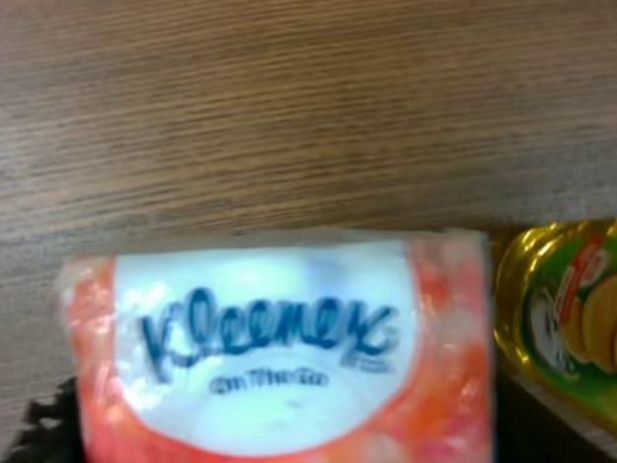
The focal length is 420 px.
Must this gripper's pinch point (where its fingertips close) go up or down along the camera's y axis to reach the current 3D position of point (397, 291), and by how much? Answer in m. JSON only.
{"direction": "up", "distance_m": 0.027}

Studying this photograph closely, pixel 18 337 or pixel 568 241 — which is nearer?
pixel 568 241

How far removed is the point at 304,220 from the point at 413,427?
114 mm

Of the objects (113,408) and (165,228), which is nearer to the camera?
(113,408)

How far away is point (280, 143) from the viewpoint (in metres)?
0.159

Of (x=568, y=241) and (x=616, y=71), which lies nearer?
(x=568, y=241)

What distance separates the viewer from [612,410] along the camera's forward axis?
0.104 metres

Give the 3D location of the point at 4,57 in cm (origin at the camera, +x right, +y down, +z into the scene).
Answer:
(-11.0, -6.3, 15.2)

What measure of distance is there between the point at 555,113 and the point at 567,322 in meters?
0.090

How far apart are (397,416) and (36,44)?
0.576ft

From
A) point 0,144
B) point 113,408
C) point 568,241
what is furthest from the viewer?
point 0,144

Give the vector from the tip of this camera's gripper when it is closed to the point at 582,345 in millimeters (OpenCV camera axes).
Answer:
(74, -3, 17)

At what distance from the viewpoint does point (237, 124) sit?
157mm

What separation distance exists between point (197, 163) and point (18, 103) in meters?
0.068

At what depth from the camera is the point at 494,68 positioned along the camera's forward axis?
16.2 cm

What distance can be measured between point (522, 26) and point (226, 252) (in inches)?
6.62

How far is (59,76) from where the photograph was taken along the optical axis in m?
0.153

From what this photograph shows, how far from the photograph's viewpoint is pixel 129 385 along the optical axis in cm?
4.9

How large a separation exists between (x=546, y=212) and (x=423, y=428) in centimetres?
14.4

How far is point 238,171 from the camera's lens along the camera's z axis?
0.158 meters

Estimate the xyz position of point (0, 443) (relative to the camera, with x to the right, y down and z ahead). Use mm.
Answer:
(-115, 79, 156)

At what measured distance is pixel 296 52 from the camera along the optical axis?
0.158m

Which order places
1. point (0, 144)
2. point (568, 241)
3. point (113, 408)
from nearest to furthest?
point (113, 408), point (568, 241), point (0, 144)

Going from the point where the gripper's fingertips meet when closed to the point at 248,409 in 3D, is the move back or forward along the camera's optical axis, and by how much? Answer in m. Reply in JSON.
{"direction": "back", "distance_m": 0.046}

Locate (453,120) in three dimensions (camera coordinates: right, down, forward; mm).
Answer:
(56, -43, 162)

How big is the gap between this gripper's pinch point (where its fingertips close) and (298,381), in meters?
0.049

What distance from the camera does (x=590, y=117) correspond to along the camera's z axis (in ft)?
0.541
